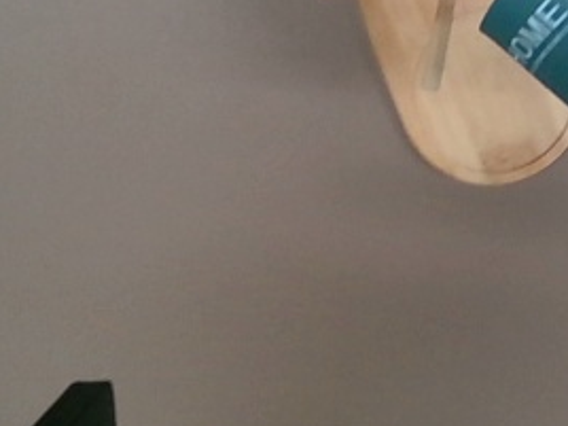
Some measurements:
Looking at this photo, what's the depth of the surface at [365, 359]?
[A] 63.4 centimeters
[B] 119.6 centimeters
[A]
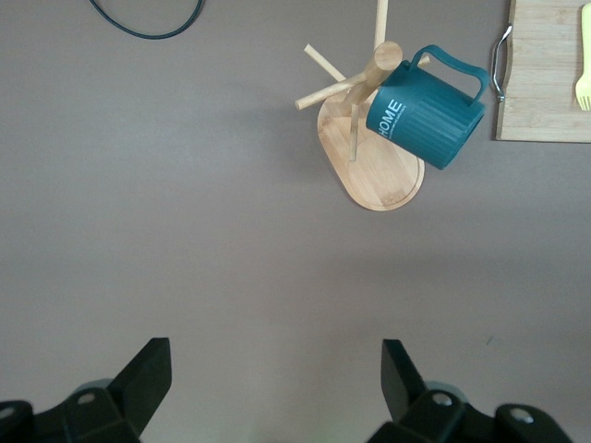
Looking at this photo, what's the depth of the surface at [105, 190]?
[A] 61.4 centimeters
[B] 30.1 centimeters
[A]
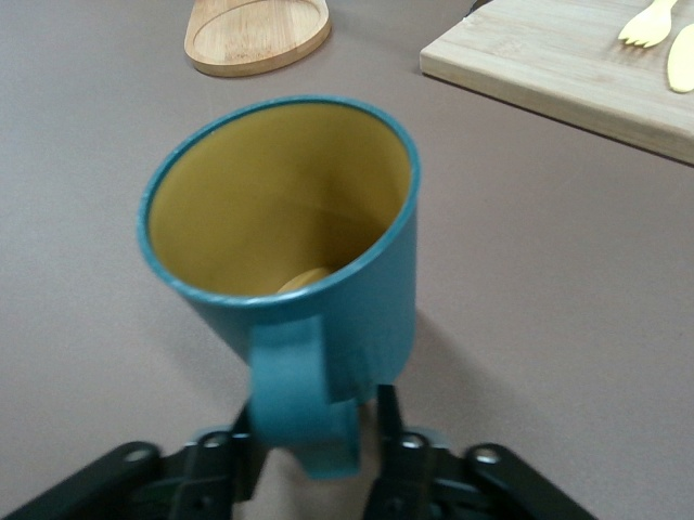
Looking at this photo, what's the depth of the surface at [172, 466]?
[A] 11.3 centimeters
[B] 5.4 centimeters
[A]
